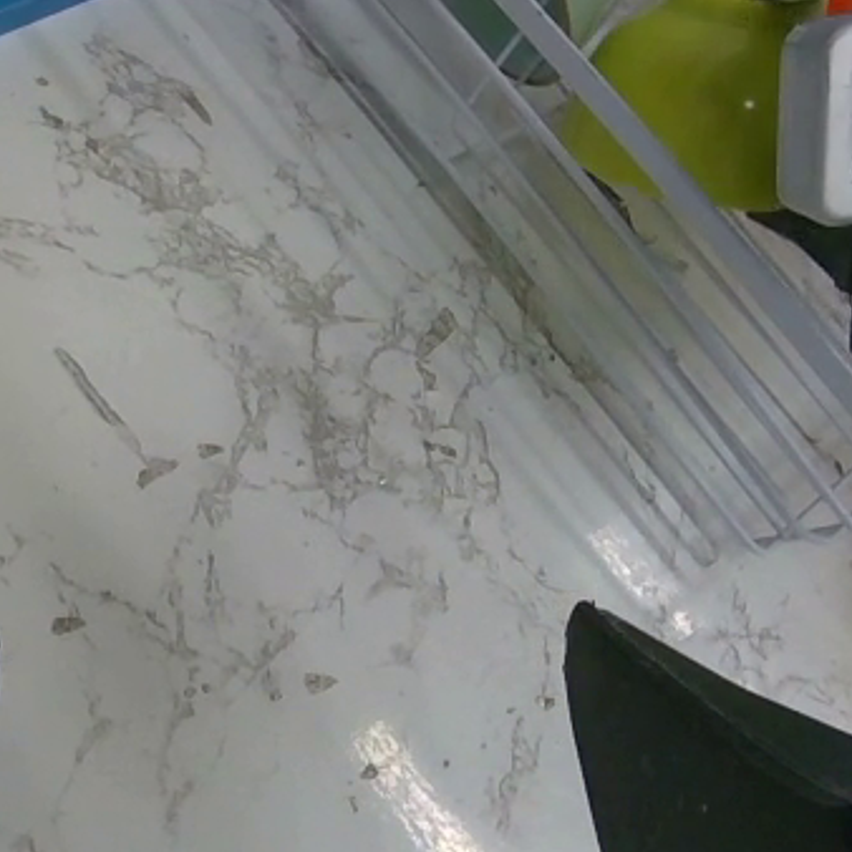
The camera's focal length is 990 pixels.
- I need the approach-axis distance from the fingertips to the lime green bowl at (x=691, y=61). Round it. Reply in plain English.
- The lime green bowl at (x=691, y=61) lies ahead of the gripper tips, along the gripper axis, by 9in.
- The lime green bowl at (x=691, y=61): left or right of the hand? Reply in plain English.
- To grasp the lime green bowl at (x=691, y=61), the jaws have to slide right.
